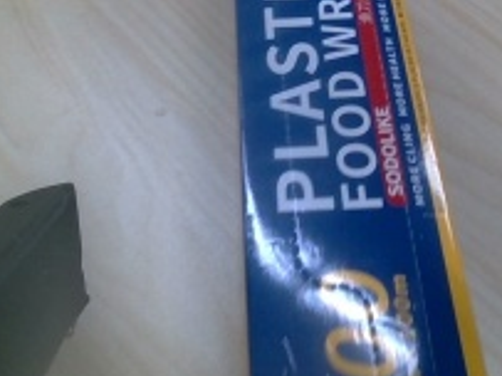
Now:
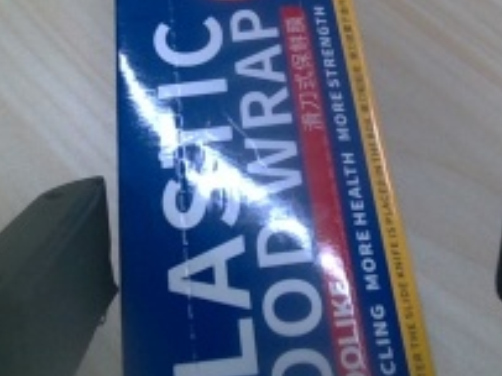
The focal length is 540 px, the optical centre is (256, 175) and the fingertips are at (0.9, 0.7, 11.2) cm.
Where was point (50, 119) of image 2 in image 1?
[156, 45]
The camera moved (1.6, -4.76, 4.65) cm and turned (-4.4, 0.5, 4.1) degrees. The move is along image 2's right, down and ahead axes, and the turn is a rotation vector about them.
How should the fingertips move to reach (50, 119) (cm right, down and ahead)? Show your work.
Match in image 1: (156, 45)
Lens distortion: small
With the camera's turn undone = (156, 45) rotated by (4.4, -0.5, -4.1) degrees = (138, 8)
Shift in y = 8 - 119 = -111 px
Pixels from centre = 8 - 175 = -167 px
Depth = (focal length * move down - pixels from centre * move ahead) / shift = (540 * (-4.76) - (-167) * 4.65) / (-111) = (-2570.4 - (-776.55)) / (-111) = -1793.85 / (-111) = 16.2 cm
Right of the camera = (x - centre x) * depth / focal length = (50 - 256) * 16.2 / 540 = -6.2 cm
Down from the camera = (y - centre y) * depth / focal length = (119 - 175) * 16.2 / 540 = -1.7 cm
Offset = (right, down, depth) - fingertips = (-6.2, -1.7, 16.2) - (0.9, 0.7, 11.2) = (-7.1, -2.4, 5.0) cm
Between the fingers? no
